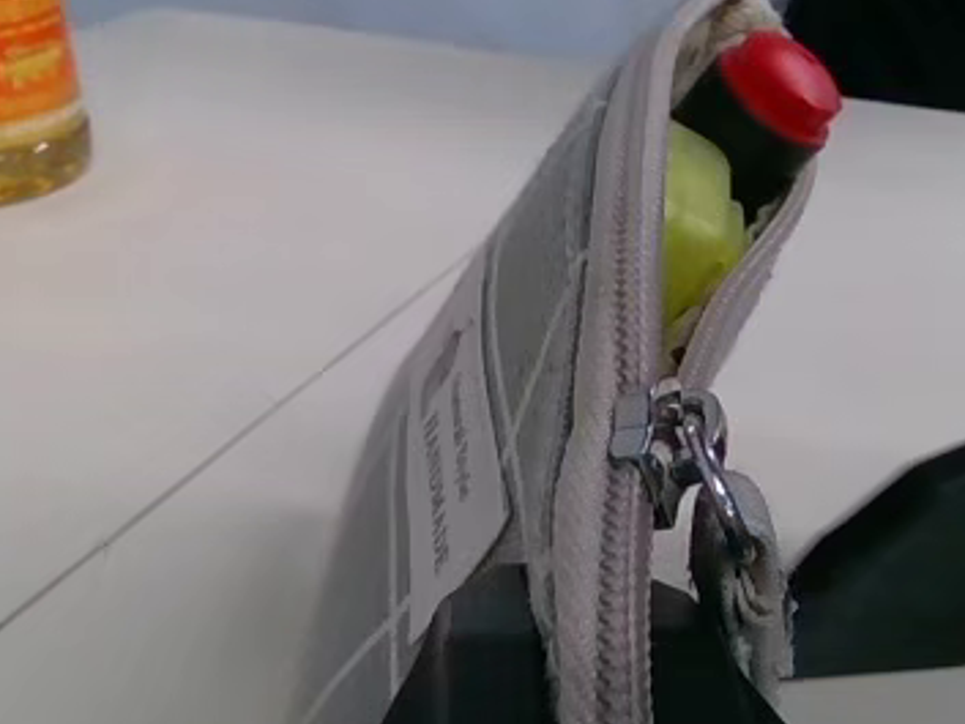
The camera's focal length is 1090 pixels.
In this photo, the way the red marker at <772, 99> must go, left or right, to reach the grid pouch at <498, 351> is left.
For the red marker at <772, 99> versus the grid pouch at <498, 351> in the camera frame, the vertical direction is up.
